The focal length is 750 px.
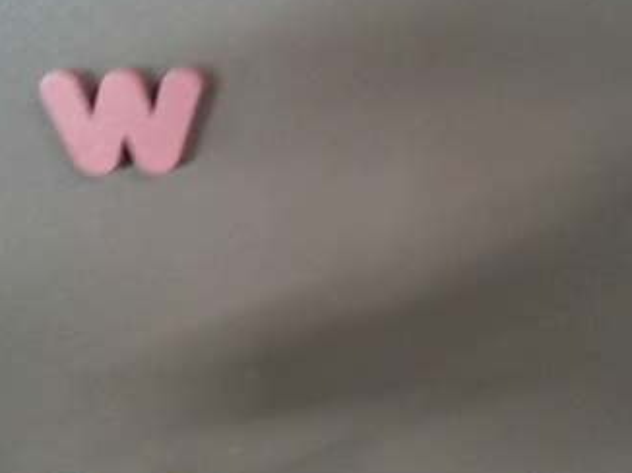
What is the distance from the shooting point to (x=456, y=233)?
7.50 inches

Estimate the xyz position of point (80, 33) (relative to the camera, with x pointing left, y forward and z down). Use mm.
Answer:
(55, 177, -47)

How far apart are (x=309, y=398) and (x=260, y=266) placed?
0.130 feet

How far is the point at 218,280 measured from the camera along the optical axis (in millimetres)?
195

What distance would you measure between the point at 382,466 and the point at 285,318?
2.05 inches

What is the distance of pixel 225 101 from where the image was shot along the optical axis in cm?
18.1

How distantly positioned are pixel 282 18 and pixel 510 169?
6.7 cm

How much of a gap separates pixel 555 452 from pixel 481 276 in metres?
0.059

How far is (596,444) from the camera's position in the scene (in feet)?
0.684

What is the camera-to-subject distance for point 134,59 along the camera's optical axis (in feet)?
0.586

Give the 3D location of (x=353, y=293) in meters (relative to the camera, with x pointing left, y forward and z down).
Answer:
(-0.010, 0.196, 0.015)

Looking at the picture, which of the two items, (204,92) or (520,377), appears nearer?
(204,92)

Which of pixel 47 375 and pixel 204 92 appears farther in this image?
pixel 47 375

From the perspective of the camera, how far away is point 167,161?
178 millimetres

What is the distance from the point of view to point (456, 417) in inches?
8.11

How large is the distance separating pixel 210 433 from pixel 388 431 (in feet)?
0.161

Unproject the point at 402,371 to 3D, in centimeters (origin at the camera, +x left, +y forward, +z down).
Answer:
(-2.3, 20.2, 3.6)

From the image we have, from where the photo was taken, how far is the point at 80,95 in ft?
0.567

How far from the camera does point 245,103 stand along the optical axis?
181 mm

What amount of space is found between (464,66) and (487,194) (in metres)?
0.033
